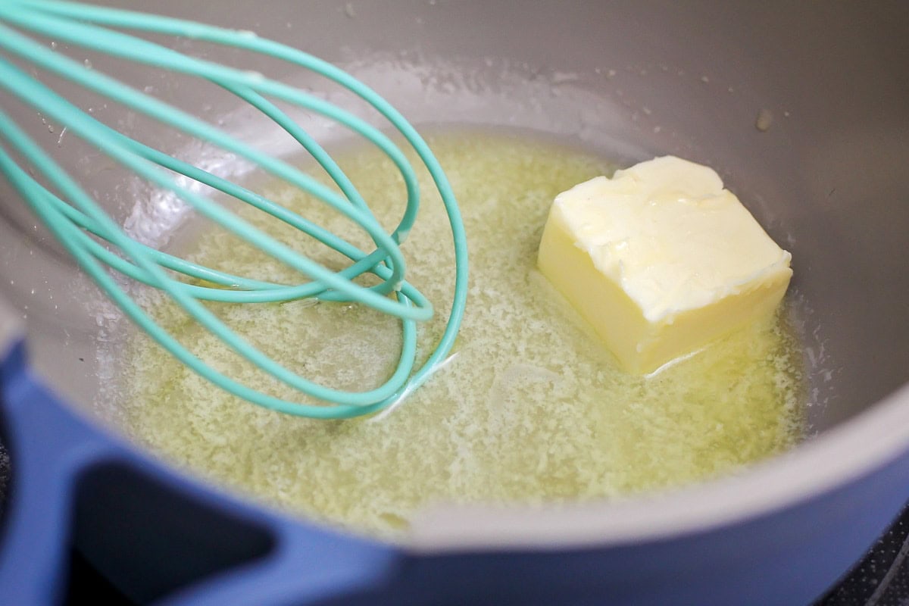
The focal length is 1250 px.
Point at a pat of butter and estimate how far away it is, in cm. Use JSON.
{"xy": [660, 260], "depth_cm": 26.5}
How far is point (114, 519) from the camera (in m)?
0.19
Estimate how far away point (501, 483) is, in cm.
24.9
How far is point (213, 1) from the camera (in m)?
0.29
